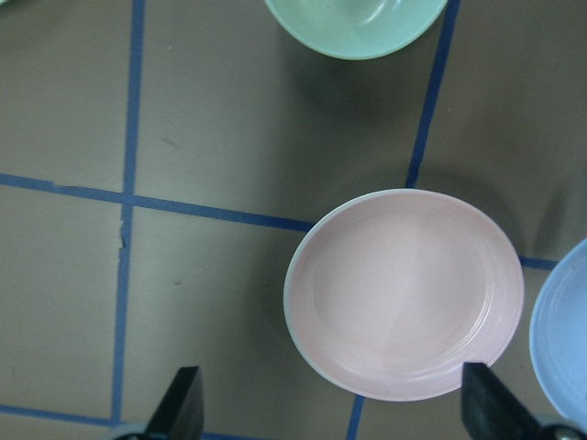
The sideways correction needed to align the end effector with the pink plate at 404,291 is nine centimetres to the right.
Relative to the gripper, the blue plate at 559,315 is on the right.
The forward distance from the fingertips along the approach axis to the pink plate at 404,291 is twenty-three centimetres.
